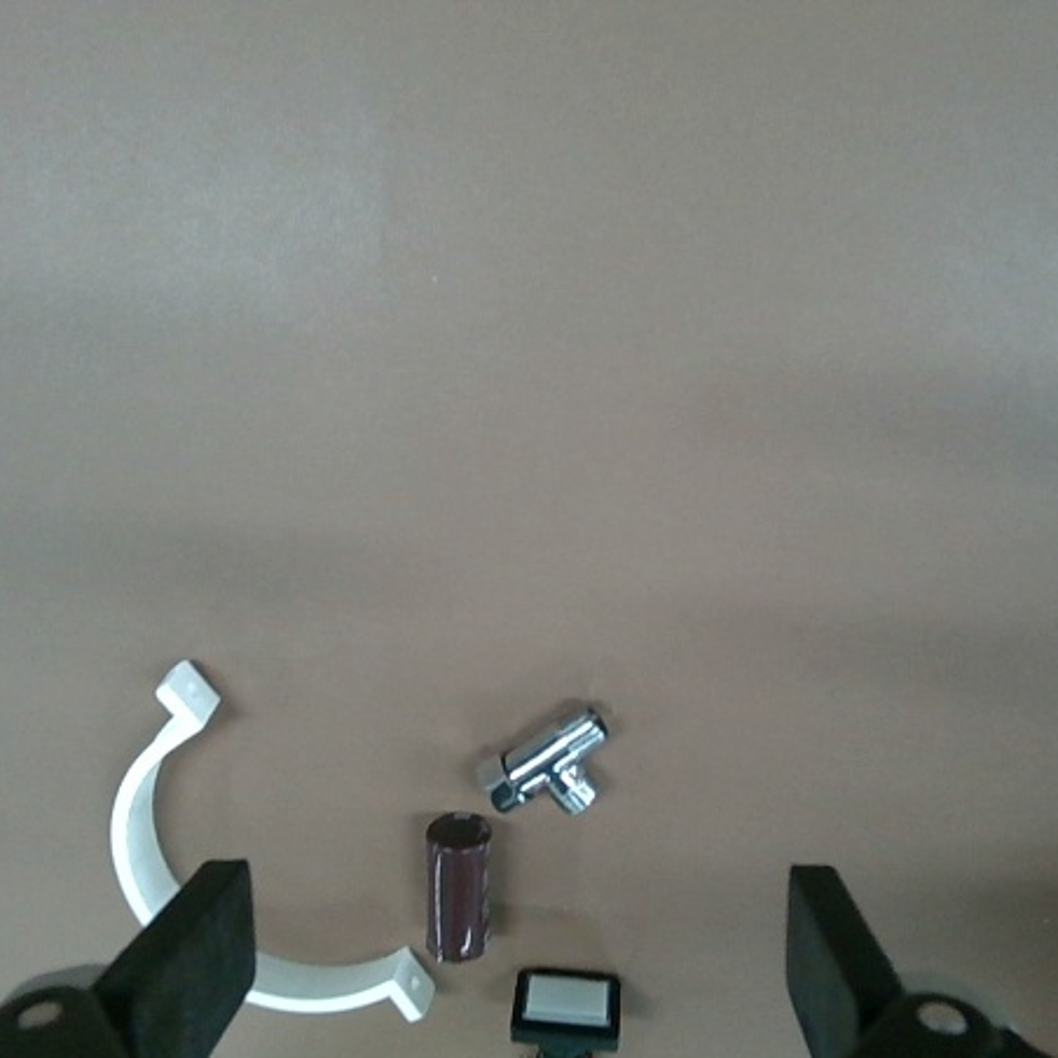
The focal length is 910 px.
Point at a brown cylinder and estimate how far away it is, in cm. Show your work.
Position in the image: (457, 885)
Opposite edges: (458, 815), (458, 963)
Size in pixels = 963 - 815 = 148 px
Real size ≈ 6.8 cm
Distance from the camera = focal length × real size / size in pixels = 910 × 6.8 / 148 = 41.8 cm
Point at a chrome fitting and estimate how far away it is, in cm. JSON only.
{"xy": [551, 764], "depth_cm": 38.9}
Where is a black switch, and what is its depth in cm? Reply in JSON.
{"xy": [569, 1014], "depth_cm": 41.5}
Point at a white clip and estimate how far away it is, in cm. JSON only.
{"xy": [150, 869], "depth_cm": 42.5}
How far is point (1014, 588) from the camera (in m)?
0.375
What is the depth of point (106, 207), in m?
0.352
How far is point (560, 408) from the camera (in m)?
0.364
